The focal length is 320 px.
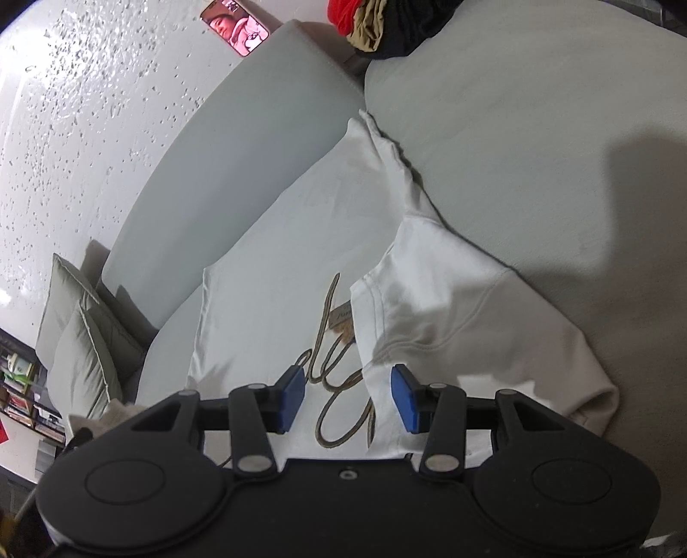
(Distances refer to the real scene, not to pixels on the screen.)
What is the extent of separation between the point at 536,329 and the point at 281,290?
0.295 meters

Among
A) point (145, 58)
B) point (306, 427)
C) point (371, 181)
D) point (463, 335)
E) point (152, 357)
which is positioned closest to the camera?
point (463, 335)

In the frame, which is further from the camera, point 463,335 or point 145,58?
point 145,58

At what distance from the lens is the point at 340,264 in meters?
0.312

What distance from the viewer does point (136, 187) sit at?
0.694m

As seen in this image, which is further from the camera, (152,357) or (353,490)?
(152,357)

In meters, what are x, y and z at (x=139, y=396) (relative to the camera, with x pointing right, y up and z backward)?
(-0.529, -0.248, -0.652)

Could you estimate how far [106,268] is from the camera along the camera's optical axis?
29.67 inches

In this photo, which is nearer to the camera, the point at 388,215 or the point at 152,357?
the point at 388,215

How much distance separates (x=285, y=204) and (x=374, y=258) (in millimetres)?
286

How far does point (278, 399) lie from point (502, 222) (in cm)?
14.7

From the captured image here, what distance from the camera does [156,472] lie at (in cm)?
4.7

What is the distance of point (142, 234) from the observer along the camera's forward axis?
659 mm

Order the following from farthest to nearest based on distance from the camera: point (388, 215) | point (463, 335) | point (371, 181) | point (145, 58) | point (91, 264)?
1. point (91, 264)
2. point (145, 58)
3. point (371, 181)
4. point (388, 215)
5. point (463, 335)

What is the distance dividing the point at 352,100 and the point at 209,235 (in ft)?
1.303

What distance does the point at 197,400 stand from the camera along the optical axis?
3.21 inches

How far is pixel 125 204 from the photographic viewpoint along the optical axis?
72.6cm

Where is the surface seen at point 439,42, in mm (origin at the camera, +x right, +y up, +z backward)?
(101, 289, -266)

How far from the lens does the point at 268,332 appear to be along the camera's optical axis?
341mm

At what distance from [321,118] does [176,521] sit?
0.561m

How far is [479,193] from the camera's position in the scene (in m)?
0.184

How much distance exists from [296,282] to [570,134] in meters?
0.300

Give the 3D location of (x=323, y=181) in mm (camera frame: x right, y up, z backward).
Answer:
(-39, 173, -452)
